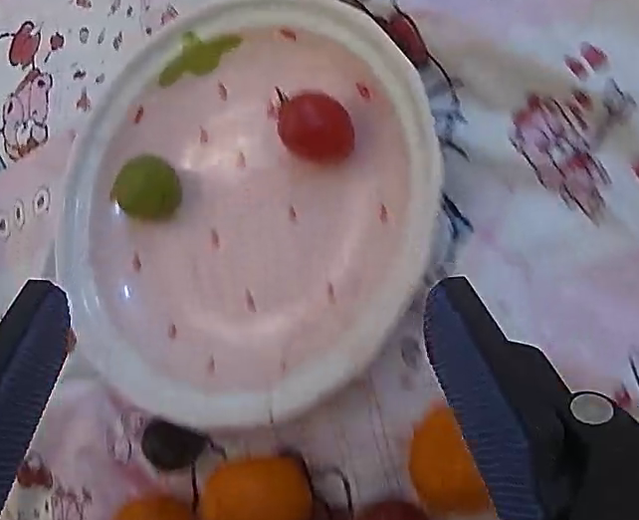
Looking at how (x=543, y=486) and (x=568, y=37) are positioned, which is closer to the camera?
(x=543, y=486)

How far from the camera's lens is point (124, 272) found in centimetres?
30.3

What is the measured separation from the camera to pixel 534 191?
0.700ft

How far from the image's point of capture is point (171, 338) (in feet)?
0.935

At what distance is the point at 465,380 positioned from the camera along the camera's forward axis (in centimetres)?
10.0

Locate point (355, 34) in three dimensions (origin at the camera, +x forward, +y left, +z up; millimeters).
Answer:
(247, -16, 94)

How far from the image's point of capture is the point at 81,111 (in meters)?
0.321

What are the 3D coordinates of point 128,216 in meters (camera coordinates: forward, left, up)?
(0.307, 0.098, 0.021)

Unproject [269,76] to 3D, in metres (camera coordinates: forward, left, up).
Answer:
(0.284, 0.024, 0.087)

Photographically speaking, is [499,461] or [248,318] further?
[248,318]

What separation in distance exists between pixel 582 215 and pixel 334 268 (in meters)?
0.104

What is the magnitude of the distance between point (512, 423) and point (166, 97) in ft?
0.878

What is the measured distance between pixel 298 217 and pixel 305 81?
0.208 ft

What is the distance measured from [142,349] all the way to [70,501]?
10.2 cm

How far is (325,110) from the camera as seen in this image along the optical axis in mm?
246

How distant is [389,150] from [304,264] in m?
0.061

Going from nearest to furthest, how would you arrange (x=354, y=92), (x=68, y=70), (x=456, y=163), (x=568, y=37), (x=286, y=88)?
(x=568, y=37)
(x=456, y=163)
(x=354, y=92)
(x=286, y=88)
(x=68, y=70)

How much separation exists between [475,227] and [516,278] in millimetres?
26

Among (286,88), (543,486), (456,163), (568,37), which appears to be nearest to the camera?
(543,486)

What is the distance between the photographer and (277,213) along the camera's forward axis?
276 mm

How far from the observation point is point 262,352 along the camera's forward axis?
263mm

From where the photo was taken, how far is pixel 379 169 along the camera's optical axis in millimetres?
250

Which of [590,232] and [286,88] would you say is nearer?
[590,232]
